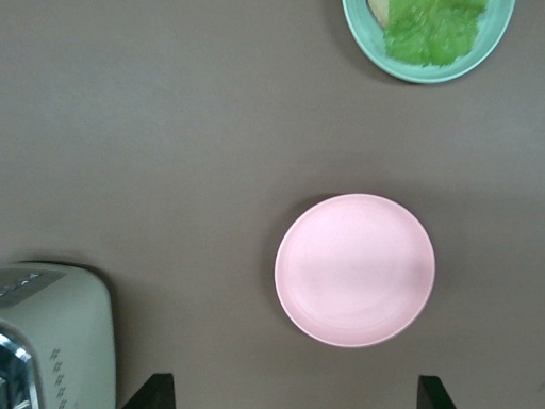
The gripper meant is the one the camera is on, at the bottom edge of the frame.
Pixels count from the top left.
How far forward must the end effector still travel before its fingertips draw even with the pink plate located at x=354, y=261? 0.367 m.
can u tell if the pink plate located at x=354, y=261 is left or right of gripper Right.
